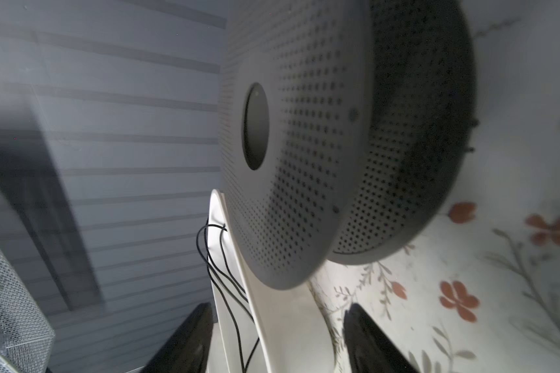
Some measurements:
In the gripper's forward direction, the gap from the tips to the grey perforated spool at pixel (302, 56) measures 4 centimeters.
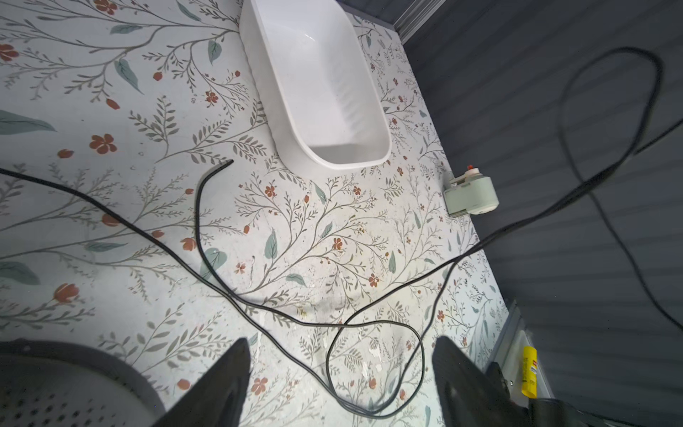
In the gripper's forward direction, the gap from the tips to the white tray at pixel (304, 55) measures 37 centimeters.
